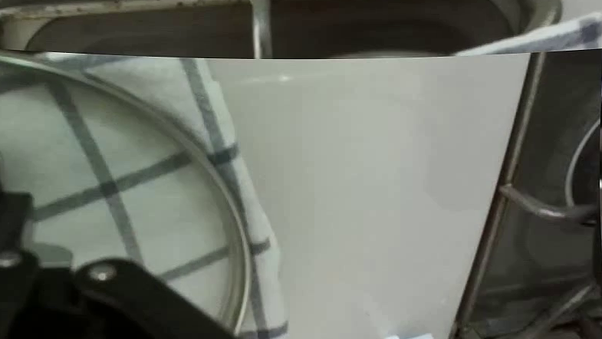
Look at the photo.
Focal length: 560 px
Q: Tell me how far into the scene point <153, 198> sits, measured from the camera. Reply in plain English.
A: The distance between the lens and point <153, 198> is 17.3 cm.
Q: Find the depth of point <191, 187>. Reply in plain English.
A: The range from the camera to point <191, 187> is 17.4 cm.
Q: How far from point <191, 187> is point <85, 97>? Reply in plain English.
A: Going straight from point <85, 97> to point <191, 187> covers 4.1 cm.
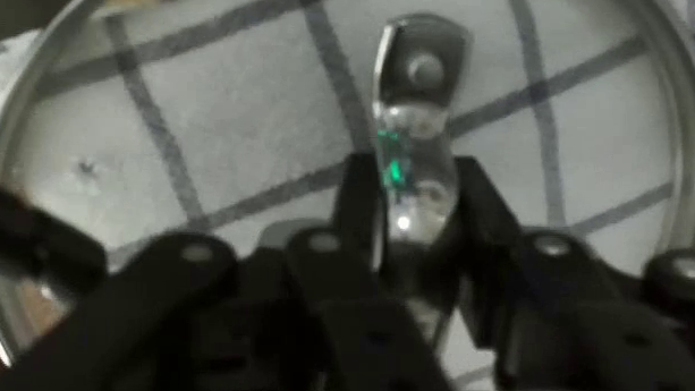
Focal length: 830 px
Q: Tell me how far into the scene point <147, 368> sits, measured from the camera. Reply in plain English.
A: The distance between the lens and point <147, 368> is 9.9 cm.
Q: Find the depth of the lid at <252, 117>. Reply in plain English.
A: The range from the camera to the lid at <252, 117> is 16.6 cm.
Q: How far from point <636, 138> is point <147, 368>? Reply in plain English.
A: Going straight from point <147, 368> to point <636, 138> covers 13.3 cm.
